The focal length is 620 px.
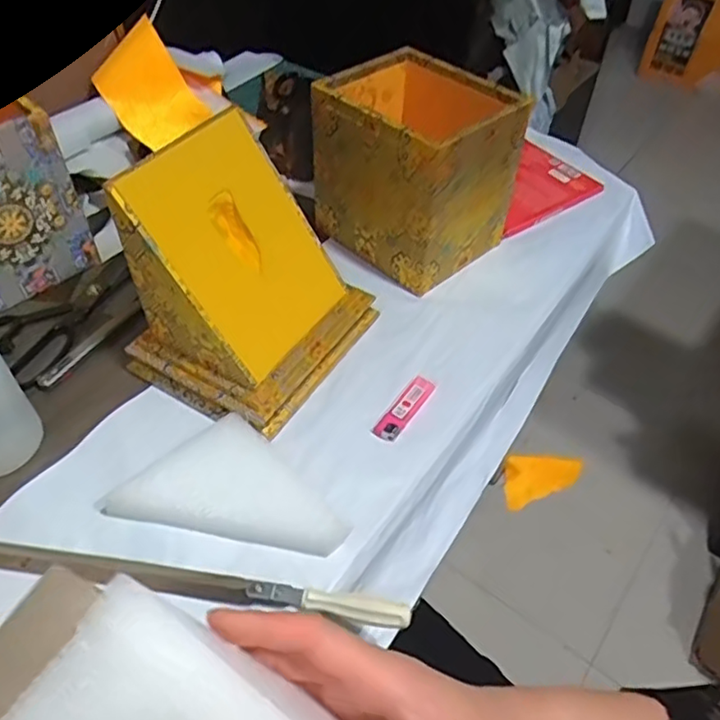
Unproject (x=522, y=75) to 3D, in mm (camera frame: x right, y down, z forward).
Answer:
(382, -670, 1457)

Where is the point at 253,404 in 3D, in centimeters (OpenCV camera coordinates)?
(-9.4, 3.9, 54.8)

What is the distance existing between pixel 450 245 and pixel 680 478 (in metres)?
1.022

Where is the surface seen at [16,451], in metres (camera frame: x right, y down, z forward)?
(-0.293, 0.078, 0.529)

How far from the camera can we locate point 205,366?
0.563 metres

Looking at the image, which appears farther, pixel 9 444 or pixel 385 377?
pixel 385 377

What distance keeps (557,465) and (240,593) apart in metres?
1.010

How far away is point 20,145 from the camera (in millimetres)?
588

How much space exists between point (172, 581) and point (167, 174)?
1.060 ft

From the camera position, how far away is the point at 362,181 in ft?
2.140

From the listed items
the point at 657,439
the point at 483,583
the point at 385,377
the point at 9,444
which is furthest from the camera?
the point at 657,439

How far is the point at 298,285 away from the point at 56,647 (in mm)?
396

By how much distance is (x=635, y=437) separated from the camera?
4.750 feet

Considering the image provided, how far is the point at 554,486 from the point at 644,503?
19.8 cm

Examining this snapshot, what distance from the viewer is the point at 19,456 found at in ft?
1.745

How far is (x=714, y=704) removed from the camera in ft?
1.160

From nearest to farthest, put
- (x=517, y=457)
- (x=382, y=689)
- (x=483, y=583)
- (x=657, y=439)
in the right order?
(x=382, y=689) < (x=483, y=583) < (x=517, y=457) < (x=657, y=439)

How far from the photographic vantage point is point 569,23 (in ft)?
4.978

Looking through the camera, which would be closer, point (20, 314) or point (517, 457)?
point (20, 314)

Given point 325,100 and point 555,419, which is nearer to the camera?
point 325,100

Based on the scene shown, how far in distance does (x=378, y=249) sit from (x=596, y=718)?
19.56 inches

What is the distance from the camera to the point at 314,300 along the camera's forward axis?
593 millimetres

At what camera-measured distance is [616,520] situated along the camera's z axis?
1.295 metres
